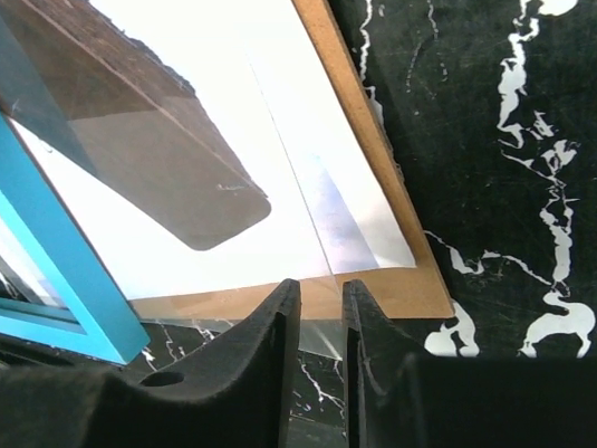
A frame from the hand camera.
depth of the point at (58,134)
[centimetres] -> Roughly 22.4 cm
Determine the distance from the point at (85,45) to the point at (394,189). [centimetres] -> Roughly 12.3 cm
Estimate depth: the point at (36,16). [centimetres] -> Roughly 18.6 cm
